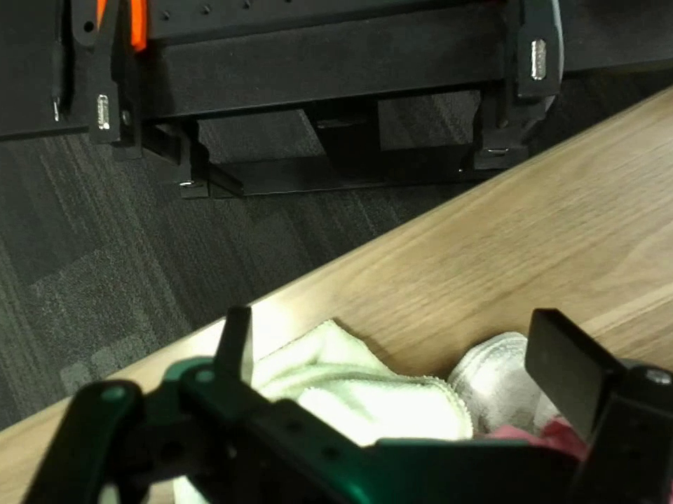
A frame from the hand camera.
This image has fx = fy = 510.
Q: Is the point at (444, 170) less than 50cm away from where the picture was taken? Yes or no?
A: no
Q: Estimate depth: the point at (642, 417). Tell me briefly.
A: Somewhere near 9.8cm.
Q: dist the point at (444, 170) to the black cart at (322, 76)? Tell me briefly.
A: Around 72.9cm.
